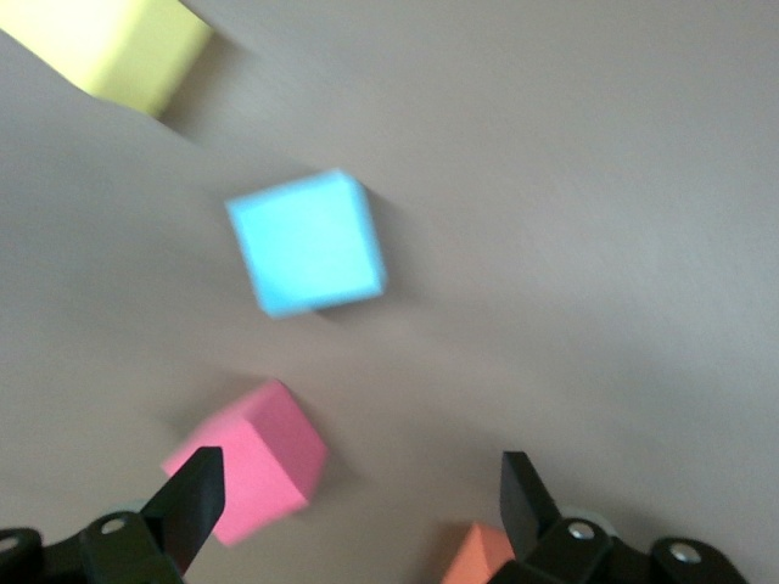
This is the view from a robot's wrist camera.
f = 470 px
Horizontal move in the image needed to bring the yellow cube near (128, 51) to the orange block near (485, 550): right.
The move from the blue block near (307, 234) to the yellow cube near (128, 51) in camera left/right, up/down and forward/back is 8.7 cm to the left, 8.9 cm up and 0.6 cm back.
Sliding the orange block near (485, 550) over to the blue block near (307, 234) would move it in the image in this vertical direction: up.
